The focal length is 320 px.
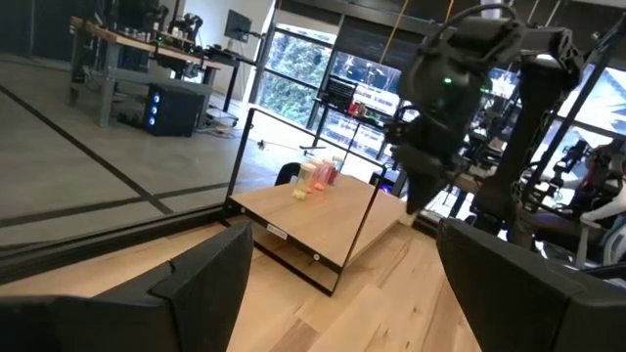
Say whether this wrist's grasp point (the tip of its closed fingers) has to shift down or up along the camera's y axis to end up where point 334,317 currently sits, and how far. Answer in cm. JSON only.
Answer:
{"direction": "down", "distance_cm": 15.0}

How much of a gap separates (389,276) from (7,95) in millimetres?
3353

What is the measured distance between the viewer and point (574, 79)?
52.9 centimetres

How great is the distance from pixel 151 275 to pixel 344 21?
14.033ft

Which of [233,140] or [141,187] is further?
[233,140]

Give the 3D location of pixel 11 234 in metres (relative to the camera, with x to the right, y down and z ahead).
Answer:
(-1.233, 0.225, 1.269)

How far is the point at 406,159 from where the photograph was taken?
397 millimetres

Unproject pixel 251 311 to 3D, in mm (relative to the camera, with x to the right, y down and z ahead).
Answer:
(-71, 146, 347)

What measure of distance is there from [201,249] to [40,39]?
4.42 meters

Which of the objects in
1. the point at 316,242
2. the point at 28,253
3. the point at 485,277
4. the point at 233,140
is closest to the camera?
the point at 485,277

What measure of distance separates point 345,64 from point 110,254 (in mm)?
3871

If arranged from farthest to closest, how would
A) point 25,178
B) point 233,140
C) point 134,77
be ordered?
1. point 233,140
2. point 134,77
3. point 25,178

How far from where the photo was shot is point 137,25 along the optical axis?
8.709 ft

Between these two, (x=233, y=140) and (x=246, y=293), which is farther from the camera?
(x=233, y=140)

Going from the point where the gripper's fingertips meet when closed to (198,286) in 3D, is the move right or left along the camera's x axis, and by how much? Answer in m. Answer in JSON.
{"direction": "left", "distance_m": 0.036}

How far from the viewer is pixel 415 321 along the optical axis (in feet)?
1.40

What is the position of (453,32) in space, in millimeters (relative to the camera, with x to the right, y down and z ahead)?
(178, -190, 408)

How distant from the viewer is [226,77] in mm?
4164

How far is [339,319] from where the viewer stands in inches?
15.15

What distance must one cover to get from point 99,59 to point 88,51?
6.12 inches

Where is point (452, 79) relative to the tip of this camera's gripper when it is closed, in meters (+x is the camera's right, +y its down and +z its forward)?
(0.146, -0.133, 0.252)

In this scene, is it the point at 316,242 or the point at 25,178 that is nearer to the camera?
the point at 316,242

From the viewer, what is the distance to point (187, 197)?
2.07m

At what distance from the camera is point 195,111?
10.166 feet

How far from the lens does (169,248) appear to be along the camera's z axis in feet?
1.29

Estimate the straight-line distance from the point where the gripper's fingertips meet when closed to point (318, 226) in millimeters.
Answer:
386

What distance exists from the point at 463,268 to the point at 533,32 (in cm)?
50.2
